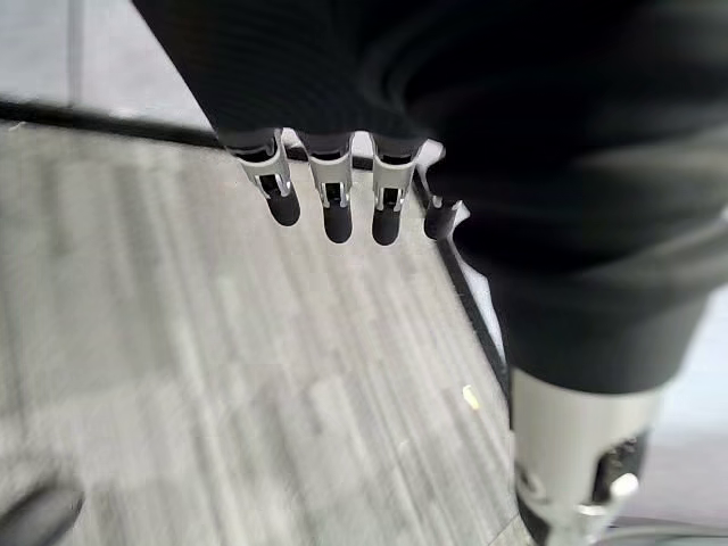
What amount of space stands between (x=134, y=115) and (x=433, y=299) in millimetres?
781

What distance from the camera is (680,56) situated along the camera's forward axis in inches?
1.70

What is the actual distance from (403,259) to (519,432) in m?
0.928

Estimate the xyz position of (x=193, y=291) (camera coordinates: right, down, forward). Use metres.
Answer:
(-0.315, 0.000, 0.638)

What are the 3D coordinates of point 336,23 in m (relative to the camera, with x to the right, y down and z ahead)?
(-0.006, -0.044, 0.059)

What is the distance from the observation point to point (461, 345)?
998 mm

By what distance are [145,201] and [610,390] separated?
0.764 m

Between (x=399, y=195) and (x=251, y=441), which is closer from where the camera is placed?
(x=399, y=195)

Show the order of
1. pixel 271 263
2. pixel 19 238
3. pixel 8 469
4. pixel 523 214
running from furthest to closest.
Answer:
pixel 271 263 > pixel 19 238 > pixel 8 469 > pixel 523 214

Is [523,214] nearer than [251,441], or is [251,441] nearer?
[523,214]

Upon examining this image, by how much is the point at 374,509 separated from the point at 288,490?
18.1 cm

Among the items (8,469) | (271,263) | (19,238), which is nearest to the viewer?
(8,469)

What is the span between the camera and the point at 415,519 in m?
0.711

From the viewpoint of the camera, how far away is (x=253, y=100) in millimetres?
81

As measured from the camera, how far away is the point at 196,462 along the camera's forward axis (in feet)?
1.758

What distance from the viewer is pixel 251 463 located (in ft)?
1.898

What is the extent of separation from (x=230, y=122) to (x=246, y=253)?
26.81 inches

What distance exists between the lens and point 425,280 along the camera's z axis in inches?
40.41

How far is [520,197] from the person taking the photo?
58mm

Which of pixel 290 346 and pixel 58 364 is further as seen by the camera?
pixel 290 346

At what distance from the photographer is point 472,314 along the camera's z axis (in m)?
1.051

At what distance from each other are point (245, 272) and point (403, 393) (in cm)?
44.0

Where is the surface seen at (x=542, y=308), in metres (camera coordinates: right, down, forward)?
(0.031, 0.003, 0.065)
